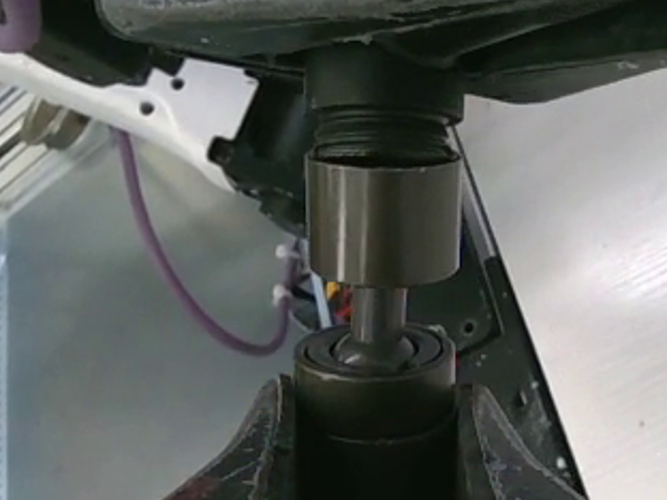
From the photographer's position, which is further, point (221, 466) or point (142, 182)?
point (142, 182)

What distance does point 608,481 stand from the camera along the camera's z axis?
0.396 metres

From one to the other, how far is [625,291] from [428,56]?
34.5cm

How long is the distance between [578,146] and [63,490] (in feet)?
1.537

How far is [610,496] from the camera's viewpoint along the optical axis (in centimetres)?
39.3

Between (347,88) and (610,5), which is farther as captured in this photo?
(347,88)

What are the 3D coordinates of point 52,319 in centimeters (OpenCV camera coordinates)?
(-24.3, 6.1, 75.2)

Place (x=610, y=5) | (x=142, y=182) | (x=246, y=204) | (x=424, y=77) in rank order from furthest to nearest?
(x=142, y=182) > (x=246, y=204) > (x=424, y=77) > (x=610, y=5)

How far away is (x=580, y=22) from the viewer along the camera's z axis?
100 millimetres

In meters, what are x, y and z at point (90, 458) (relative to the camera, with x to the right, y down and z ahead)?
(-0.185, 0.160, 0.654)

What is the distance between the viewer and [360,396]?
12.1cm

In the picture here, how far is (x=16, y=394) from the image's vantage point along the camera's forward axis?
29.51 inches

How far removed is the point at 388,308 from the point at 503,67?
0.127 ft

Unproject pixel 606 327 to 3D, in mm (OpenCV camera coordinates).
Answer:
(142, 41, 425)

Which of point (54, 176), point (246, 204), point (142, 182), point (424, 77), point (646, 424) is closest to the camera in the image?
point (424, 77)

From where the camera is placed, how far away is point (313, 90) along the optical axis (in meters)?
0.123

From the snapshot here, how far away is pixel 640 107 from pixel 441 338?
0.370 metres

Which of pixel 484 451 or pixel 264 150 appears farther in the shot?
pixel 264 150

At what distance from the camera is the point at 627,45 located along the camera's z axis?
0.095m

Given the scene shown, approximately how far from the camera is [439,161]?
121 mm

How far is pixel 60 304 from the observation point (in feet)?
2.461

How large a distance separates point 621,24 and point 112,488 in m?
0.601

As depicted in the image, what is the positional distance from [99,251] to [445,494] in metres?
0.650
